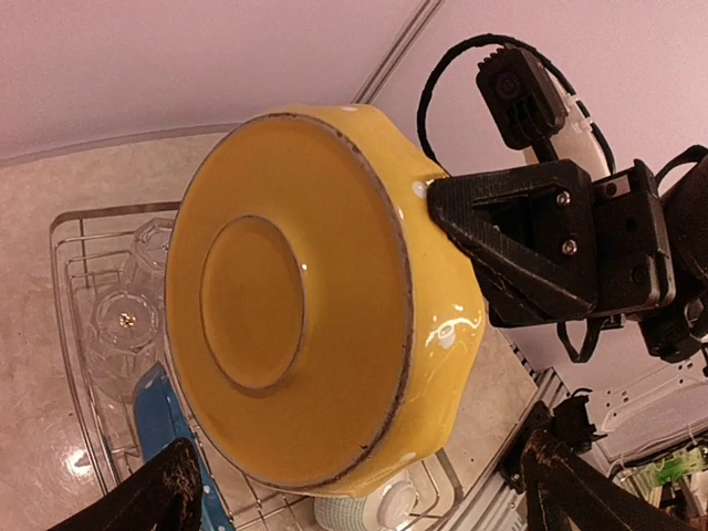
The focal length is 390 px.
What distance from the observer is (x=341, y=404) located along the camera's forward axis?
0.134 m

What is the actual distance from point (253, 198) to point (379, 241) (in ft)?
0.227

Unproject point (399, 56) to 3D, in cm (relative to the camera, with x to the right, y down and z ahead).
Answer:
(9.9, -46.2, 77.6)

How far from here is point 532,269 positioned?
130 millimetres

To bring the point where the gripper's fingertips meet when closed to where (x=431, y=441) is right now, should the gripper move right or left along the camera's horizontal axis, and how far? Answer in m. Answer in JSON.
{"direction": "right", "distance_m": 0.025}

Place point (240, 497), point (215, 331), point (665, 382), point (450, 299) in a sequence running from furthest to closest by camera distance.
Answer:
point (665, 382)
point (240, 497)
point (215, 331)
point (450, 299)

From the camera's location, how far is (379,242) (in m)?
0.126

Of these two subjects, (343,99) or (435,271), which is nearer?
(435,271)

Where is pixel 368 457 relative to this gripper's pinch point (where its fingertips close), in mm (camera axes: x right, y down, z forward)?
(4, 16, 31)

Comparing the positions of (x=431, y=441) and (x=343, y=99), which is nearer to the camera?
(x=431, y=441)

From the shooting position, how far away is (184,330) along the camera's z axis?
202 mm

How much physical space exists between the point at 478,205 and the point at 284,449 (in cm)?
12.5

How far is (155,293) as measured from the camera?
315mm

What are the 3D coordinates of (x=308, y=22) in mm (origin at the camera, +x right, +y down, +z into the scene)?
(-81, -417, 578)

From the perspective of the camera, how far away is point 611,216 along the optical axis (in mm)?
139

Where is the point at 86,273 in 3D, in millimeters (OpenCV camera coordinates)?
(-309, 8, 377)

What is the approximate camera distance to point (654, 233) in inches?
4.84

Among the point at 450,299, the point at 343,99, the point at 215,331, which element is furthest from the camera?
the point at 343,99

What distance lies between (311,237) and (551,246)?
3.76 inches

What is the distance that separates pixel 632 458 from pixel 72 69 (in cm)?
121.5

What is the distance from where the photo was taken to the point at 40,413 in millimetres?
276

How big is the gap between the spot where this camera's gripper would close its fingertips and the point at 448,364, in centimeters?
4.3

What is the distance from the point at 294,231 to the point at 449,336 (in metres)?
0.071

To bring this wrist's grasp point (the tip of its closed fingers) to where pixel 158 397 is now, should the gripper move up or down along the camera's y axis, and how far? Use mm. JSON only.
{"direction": "down", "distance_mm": 28}

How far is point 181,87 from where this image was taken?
1.771 ft

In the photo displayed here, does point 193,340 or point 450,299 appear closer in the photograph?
point 450,299

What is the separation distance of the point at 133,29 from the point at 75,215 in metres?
0.281
